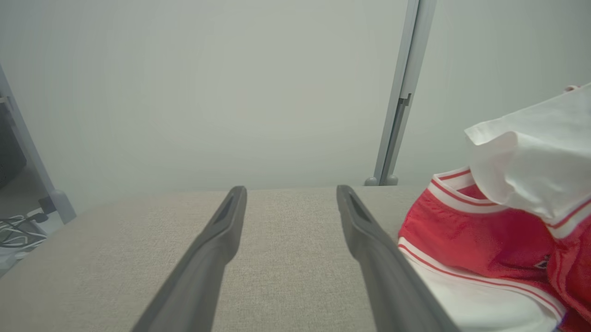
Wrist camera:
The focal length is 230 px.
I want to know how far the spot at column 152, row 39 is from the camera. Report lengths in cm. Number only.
49.9
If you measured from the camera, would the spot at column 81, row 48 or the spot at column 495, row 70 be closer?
spot at column 81, row 48
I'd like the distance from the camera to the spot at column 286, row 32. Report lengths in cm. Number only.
53.1
